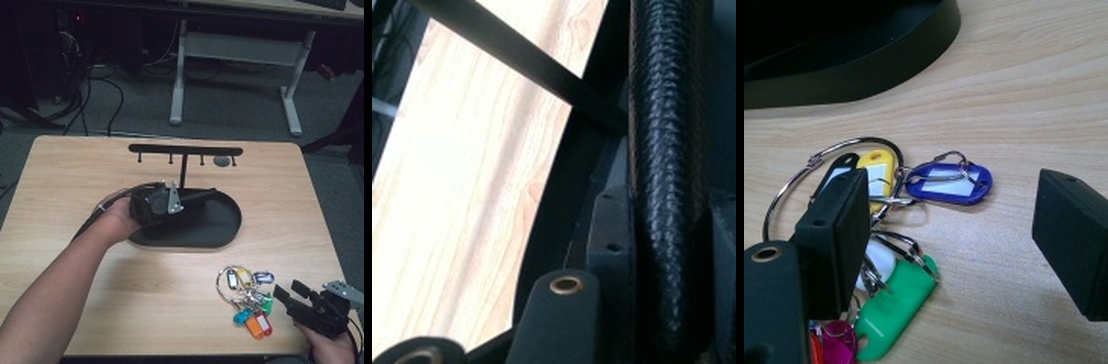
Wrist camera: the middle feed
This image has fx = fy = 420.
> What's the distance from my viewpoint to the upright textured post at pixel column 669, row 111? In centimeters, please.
Roughly 9.5 cm.
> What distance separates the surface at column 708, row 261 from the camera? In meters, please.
About 0.088 m from the camera.
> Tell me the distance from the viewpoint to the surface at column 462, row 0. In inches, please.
Somewhere near 5.4 in.
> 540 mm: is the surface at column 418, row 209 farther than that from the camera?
No.
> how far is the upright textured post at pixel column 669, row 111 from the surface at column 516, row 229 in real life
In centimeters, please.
Just about 16.7 cm.
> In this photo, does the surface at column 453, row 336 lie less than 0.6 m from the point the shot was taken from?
Yes.
